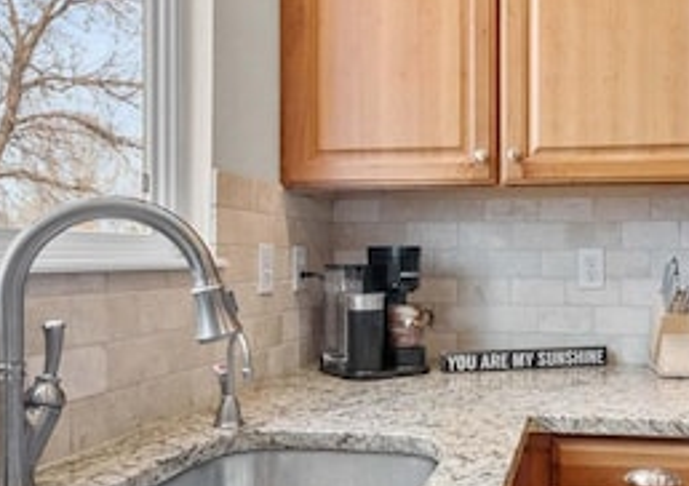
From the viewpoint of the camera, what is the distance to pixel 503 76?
6.00 feet

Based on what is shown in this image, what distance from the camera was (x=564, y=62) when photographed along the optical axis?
1.77 metres

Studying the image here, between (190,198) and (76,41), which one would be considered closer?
(76,41)

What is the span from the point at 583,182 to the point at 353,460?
0.85 m

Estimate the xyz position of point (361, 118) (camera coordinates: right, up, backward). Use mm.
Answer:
(55, 299, -1952)

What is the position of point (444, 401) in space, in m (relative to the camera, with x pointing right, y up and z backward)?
(0.21, -0.33, -1.59)

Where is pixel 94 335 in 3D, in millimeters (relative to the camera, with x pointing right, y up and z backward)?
(-378, -148, -1330)

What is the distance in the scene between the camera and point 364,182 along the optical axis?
76.7 inches

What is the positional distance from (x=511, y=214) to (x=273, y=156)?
2.13 feet

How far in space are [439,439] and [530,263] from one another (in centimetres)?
95

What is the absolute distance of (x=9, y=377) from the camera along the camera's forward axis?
101 cm

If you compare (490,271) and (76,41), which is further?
(490,271)

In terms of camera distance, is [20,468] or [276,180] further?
[276,180]

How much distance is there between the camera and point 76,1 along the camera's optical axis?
4.79ft

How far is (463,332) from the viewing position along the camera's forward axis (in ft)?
7.07

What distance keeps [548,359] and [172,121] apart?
106cm

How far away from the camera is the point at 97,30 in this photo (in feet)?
5.00

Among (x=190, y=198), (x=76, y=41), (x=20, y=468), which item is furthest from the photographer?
(x=190, y=198)

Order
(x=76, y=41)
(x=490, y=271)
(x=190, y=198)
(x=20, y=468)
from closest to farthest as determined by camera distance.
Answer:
(x=20, y=468) → (x=76, y=41) → (x=190, y=198) → (x=490, y=271)

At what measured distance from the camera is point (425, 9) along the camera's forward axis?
1.90 m

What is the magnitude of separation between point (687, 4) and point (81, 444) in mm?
1485

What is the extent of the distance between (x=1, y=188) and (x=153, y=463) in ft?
1.50

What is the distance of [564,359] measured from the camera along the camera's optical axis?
77.7 inches
